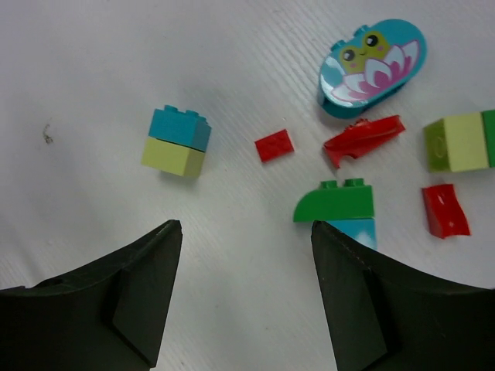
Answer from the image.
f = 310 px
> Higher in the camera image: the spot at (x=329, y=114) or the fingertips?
The spot at (x=329, y=114) is higher in the camera image.
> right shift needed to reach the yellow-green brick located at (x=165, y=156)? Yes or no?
no
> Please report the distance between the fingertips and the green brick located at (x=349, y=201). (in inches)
approx 2.7 inches
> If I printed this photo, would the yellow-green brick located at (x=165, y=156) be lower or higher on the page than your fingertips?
In the photo, the yellow-green brick located at (x=165, y=156) appears higher than the fingertips.
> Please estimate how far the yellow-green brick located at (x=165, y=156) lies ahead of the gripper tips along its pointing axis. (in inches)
That'd be 2.4 inches.
